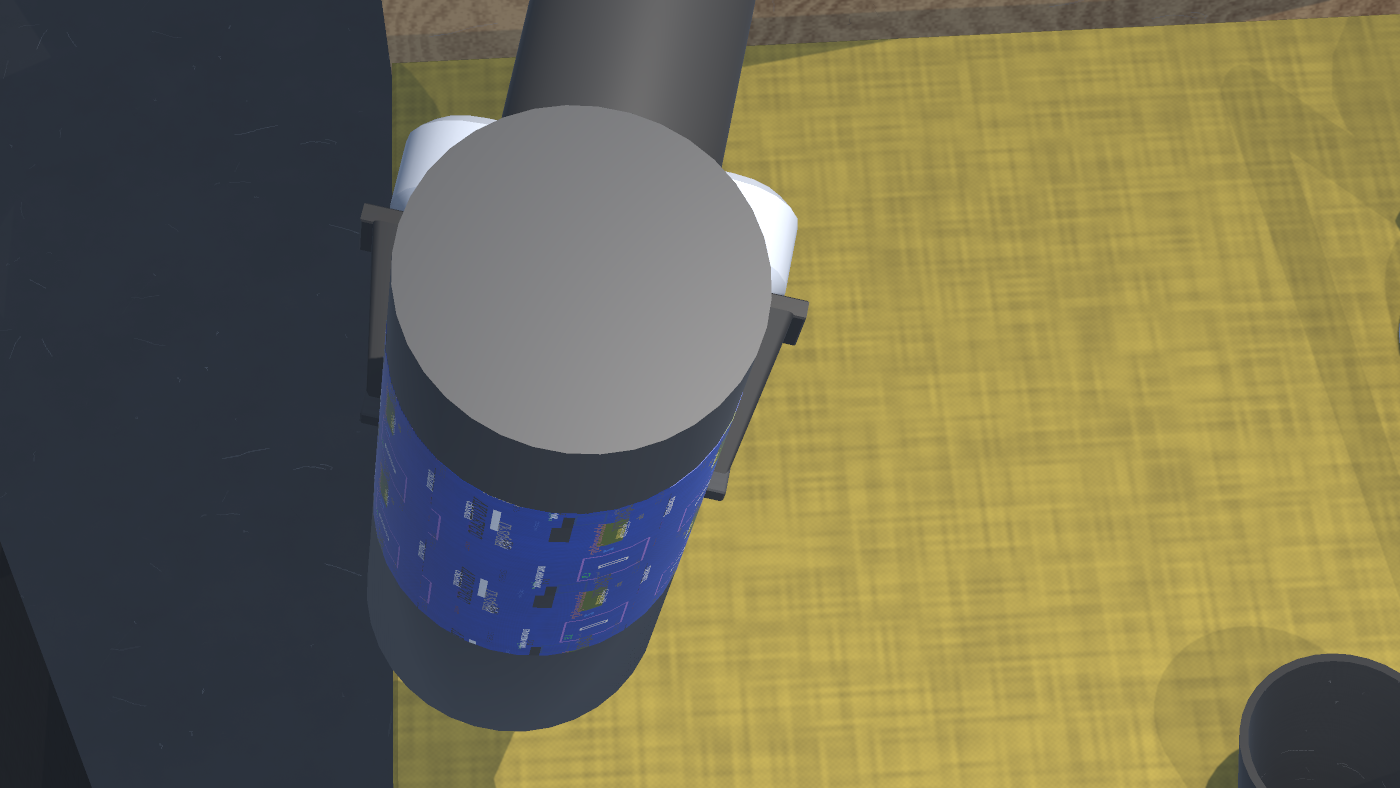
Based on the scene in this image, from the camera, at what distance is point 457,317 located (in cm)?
67.7

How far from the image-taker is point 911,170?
48.87 inches

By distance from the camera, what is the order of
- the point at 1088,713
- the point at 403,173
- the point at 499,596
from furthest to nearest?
the point at 1088,713, the point at 403,173, the point at 499,596

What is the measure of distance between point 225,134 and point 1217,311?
1165mm

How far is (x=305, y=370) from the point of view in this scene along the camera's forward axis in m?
2.085

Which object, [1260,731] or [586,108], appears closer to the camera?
[586,108]

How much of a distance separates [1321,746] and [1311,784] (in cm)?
2.3

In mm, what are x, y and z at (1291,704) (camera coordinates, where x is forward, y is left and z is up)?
(1027, -204, -107)

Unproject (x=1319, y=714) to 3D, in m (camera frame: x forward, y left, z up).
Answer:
(1.035, -0.215, -0.111)

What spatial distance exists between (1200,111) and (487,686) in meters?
0.537

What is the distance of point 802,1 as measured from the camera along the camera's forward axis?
4.587ft

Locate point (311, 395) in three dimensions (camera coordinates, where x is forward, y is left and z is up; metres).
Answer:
(2.072, 0.270, -0.001)

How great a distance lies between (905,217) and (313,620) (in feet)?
2.774

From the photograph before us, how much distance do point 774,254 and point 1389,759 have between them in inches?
13.04

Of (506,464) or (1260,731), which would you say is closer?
(506,464)

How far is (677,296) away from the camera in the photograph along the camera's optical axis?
2.252 ft

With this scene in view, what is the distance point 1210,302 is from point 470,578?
0.519 m

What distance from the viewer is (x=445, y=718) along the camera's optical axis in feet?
3.590

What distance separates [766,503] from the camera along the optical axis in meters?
1.147

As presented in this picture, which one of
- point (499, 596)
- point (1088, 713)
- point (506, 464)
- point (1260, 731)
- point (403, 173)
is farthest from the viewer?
point (1088, 713)

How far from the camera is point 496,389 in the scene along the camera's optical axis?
0.672 meters

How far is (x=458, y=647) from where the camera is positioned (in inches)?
32.25

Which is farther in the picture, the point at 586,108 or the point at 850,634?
the point at 850,634
